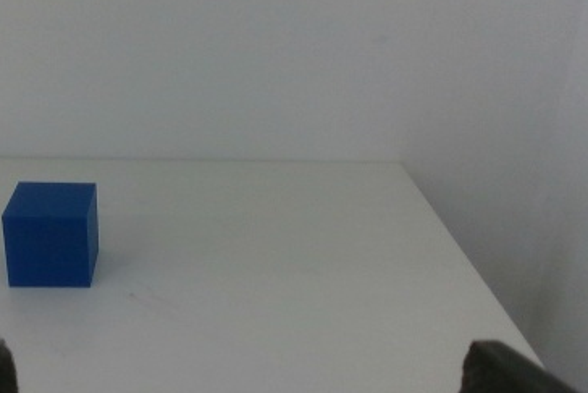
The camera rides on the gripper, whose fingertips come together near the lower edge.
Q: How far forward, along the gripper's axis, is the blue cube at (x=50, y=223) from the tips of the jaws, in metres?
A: Looks like 0.307m.
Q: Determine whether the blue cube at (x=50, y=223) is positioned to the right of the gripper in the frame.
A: No.
